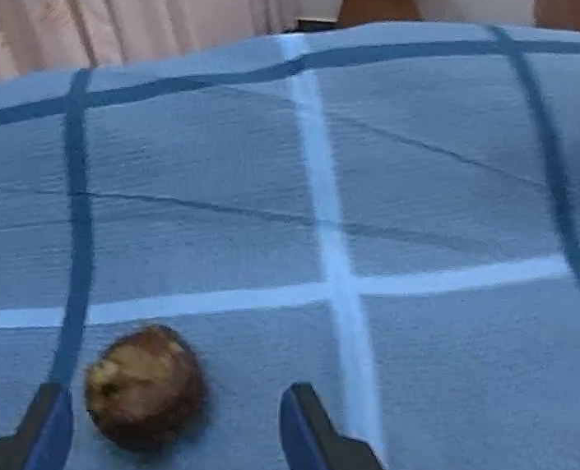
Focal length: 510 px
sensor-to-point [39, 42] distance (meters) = 1.134
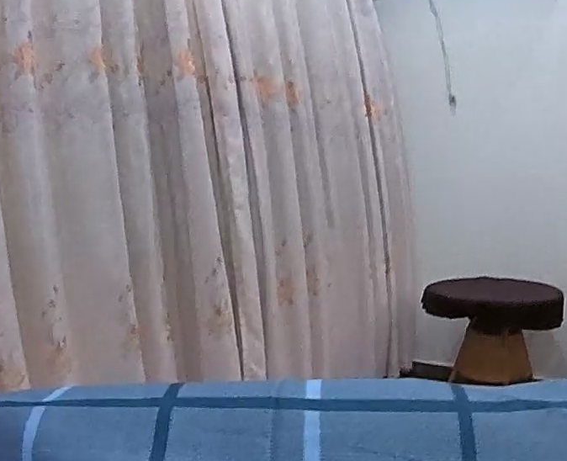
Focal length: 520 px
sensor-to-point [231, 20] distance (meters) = 1.622
